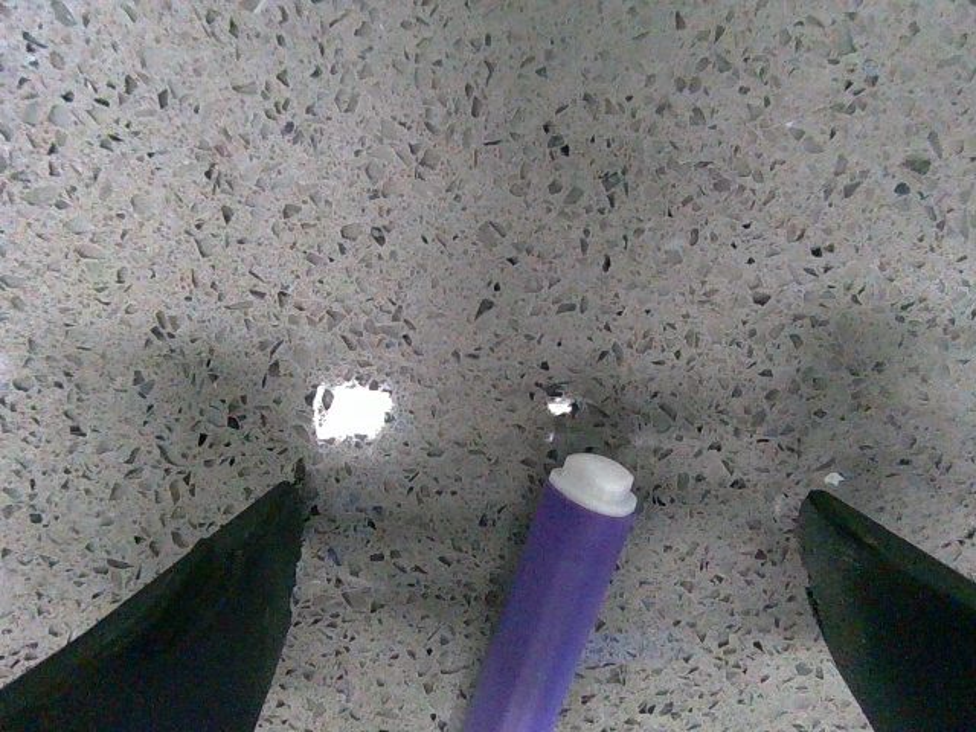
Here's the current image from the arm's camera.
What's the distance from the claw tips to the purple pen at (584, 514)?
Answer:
9 mm
